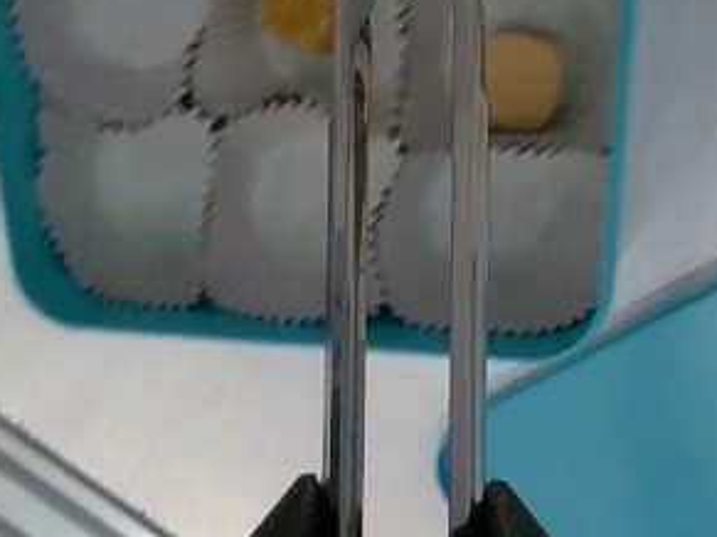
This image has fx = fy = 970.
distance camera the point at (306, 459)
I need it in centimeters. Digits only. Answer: 36.6
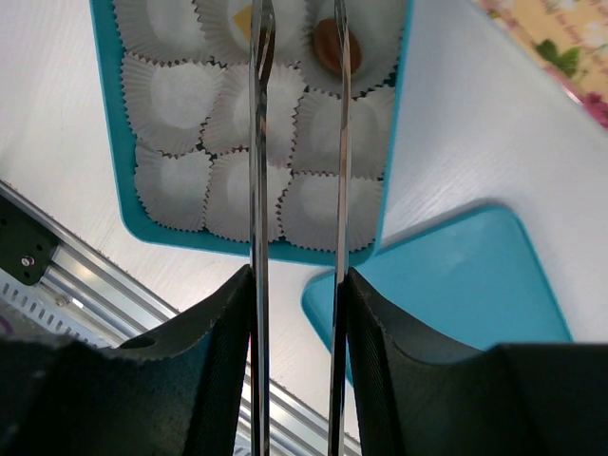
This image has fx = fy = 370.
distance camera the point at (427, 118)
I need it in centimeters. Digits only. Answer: 25.6
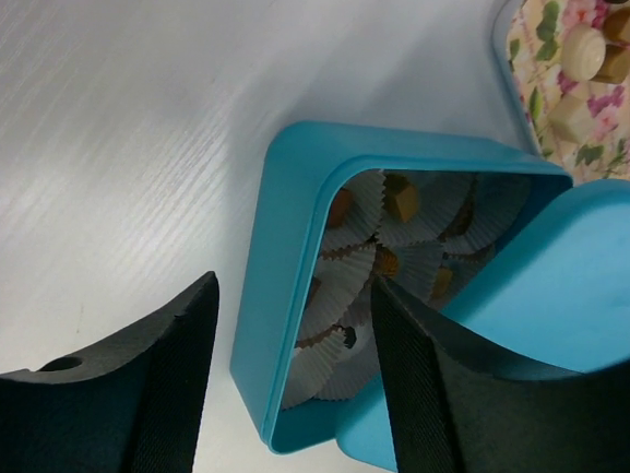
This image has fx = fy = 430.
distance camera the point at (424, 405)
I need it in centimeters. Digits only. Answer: 9.2
